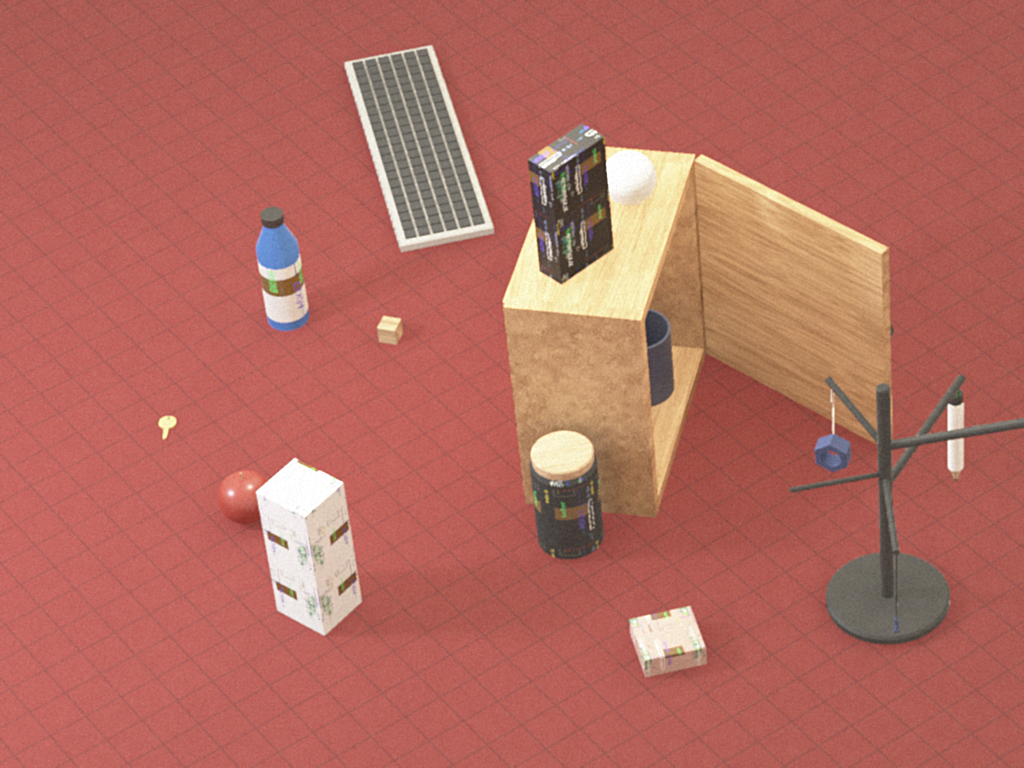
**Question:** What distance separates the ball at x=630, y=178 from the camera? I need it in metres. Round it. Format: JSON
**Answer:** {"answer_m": 4.5}

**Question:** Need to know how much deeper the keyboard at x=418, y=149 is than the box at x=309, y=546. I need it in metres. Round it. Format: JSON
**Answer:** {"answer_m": 0.8}

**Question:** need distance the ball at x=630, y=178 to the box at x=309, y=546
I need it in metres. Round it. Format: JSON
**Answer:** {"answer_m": 0.6}

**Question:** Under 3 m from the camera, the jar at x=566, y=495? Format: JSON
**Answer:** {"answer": false}

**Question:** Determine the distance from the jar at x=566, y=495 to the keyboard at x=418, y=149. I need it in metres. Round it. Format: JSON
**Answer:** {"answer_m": 0.9}

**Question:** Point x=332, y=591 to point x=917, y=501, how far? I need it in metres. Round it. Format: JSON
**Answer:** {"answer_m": 0.7}

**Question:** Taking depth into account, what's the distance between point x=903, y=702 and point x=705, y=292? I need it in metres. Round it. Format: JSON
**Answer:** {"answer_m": 0.7}

